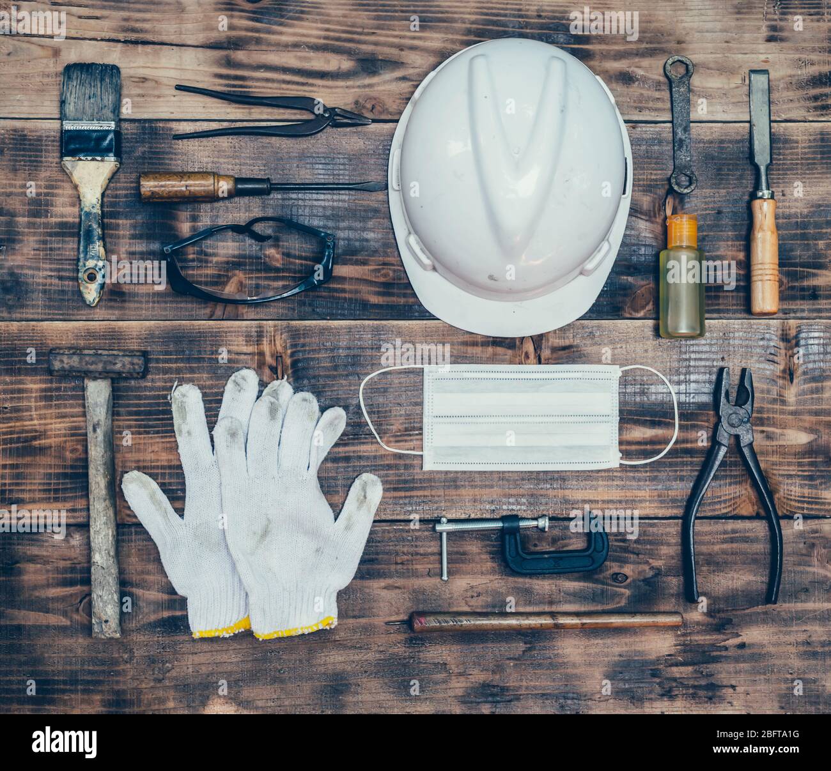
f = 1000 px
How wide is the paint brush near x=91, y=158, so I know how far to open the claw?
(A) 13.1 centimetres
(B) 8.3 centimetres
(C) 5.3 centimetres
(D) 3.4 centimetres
C
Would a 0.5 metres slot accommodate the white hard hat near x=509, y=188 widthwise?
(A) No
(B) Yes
B
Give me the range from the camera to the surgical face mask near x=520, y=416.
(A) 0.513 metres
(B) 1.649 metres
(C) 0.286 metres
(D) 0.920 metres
D
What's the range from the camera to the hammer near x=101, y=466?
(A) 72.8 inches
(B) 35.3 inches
B
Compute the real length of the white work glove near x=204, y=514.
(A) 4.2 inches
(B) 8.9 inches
B
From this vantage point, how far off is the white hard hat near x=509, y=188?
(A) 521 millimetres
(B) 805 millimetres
B
